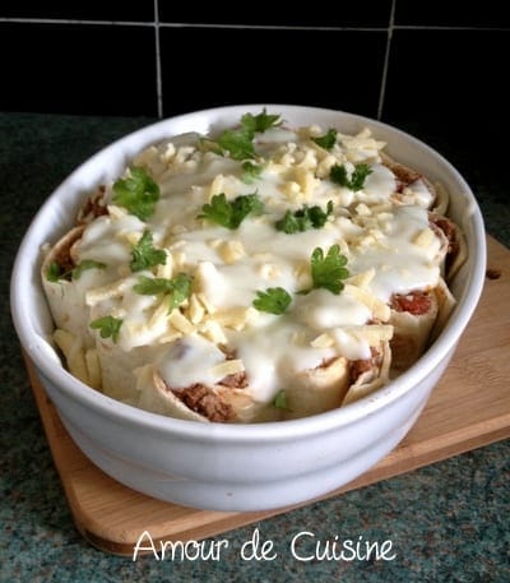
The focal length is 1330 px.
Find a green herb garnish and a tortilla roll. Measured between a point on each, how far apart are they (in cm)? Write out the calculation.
Green herb garnish: pixel (231, 209), depth ≈ 73.0 cm
Tortilla roll: pixel (196, 399), depth ≈ 64.7 cm
Gap across the image ≈ 9.9 cm
Depth gap = 73.0 - 64.7 = 8.3 cm
Distance = √(gap across the image² + depth gap²) = √(9.9² + 8.3²) = 12.9 cm
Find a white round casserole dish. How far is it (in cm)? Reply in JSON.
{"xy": [237, 445], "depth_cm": 61.7}
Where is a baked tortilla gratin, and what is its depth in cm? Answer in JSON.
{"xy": [253, 274], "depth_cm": 69.4}
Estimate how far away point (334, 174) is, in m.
0.780
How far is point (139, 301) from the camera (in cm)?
67.8
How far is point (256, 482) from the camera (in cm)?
64.5
